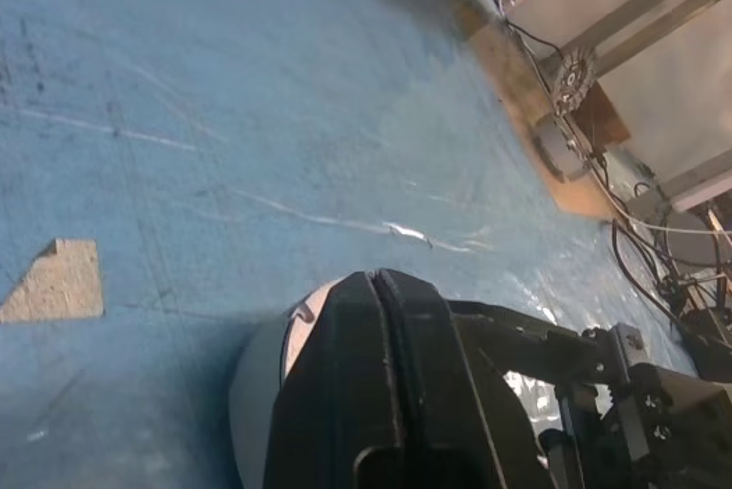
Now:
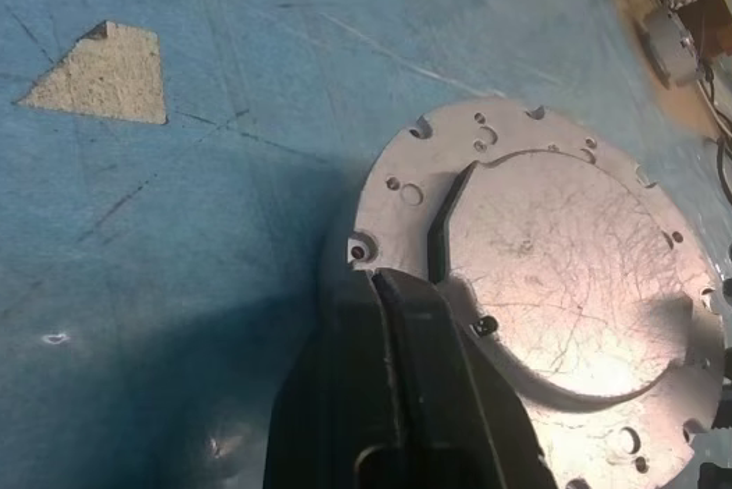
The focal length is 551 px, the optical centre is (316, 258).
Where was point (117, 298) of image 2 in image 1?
[66, 466]
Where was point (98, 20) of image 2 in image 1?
[49, 239]
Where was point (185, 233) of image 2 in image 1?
[119, 403]
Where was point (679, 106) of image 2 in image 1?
[575, 195]
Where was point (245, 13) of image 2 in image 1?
[167, 206]
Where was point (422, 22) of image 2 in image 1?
[322, 177]
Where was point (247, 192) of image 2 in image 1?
[169, 360]
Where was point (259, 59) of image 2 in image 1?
[179, 243]
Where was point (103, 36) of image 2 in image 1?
[53, 253]
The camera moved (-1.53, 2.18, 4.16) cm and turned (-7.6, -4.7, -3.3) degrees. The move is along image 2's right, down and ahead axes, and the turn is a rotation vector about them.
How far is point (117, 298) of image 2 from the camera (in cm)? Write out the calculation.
In image 1: (66, 466)
Lens distortion: small
With the camera's turn undone = (66, 466) rotated by (7.6, 4.7, 3.3) degrees = (118, 369)
Disparity in y = 369 - 298 = 71 px
Pixels from centre = 369 - 258 = 111 px
Depth = (focal length * move down - pixels from centre * move ahead) / disparity = (551 * 2.18 - 111 * 4.16) / 71 = (1201.18 - 461.76) / 71 = 739.42 / 71 = 10.4 cm
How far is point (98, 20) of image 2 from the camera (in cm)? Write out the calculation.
In image 1: (49, 239)
Lens distortion: small
With the camera's turn undone = (49, 239) rotated by (7.6, 4.7, 3.3) degrees = (103, 153)
Disparity in y = 153 - 20 = 133 px
Pixels from centre = 153 - 258 = -105 px
Depth = (focal length * move down - pixels from centre * move ahead) / disparity = (551 * 2.18 - (-105) * 4.16) / 133 = (1201.18 - (-436.8)) / 133 = 1637.98 / 133 = 12.3 cm
